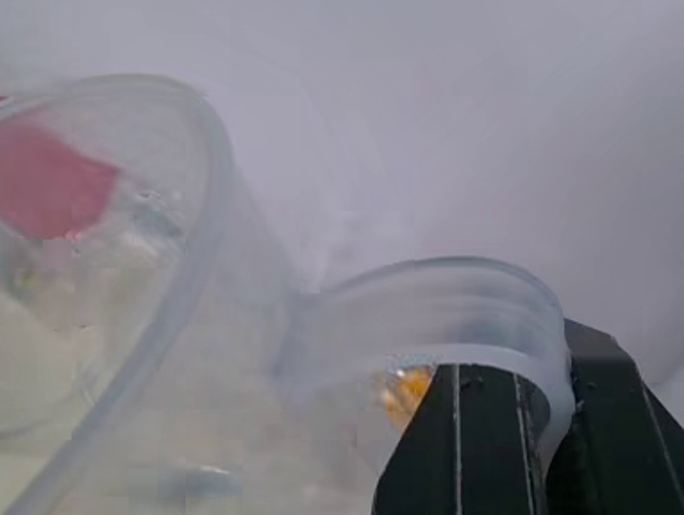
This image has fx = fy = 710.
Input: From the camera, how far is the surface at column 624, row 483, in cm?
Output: 6.0 cm
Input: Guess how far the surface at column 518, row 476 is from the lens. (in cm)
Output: 6.1 cm
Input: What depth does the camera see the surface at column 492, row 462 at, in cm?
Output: 6.3 cm
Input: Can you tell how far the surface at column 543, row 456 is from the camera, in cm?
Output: 7.1 cm
